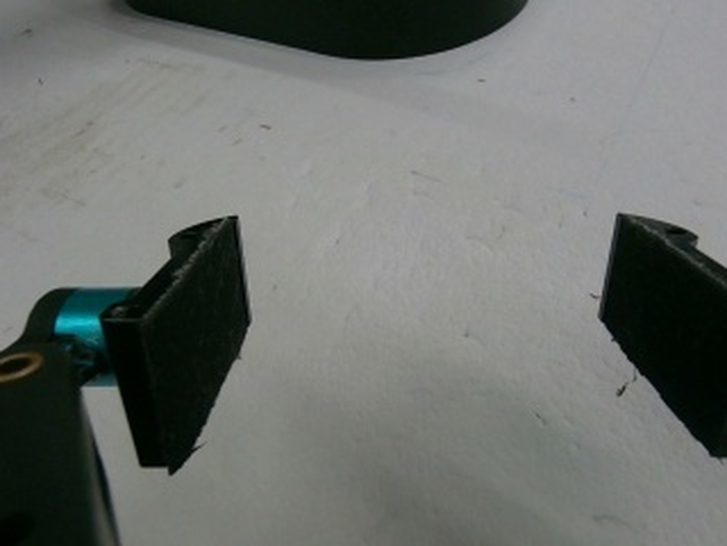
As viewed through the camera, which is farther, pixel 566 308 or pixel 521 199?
pixel 521 199

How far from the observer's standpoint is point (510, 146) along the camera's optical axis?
19.4 cm

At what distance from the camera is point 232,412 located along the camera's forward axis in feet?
0.461

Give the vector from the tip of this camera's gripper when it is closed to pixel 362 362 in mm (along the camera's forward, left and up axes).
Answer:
(32, 14, -20)

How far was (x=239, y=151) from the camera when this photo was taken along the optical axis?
8.60 inches

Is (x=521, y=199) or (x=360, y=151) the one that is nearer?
(x=521, y=199)

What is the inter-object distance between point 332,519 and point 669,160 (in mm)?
168

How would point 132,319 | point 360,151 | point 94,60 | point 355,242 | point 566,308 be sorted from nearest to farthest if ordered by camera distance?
point 132,319, point 566,308, point 355,242, point 360,151, point 94,60

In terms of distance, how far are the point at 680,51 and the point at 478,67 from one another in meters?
0.092

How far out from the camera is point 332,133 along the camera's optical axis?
21.7 centimetres

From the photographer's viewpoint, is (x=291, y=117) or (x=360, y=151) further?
(x=291, y=117)

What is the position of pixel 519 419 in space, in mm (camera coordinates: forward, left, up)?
(126, -41, -38)

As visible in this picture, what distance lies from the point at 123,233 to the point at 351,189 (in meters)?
0.090

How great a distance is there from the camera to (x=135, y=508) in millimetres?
128

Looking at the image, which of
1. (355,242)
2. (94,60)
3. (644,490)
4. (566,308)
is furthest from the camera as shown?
(94,60)

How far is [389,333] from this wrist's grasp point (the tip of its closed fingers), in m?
0.039

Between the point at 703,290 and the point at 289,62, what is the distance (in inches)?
9.28

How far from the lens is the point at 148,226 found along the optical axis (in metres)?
0.196

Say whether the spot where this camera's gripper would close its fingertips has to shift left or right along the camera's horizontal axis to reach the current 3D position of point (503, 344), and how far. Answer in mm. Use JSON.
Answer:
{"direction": "right", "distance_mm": 26}

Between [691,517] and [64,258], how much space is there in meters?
0.214

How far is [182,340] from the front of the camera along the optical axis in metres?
0.078

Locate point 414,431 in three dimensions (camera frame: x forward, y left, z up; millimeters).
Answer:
(129, -14, -41)

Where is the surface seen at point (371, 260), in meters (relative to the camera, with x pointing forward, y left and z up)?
(0.168, -0.003, 0.004)

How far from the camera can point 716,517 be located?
10.6 centimetres

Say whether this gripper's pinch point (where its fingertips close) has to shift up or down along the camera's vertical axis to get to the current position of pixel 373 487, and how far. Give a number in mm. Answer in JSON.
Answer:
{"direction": "down", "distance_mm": 47}

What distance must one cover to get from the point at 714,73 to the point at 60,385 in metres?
0.256

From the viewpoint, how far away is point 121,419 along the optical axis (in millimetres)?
143
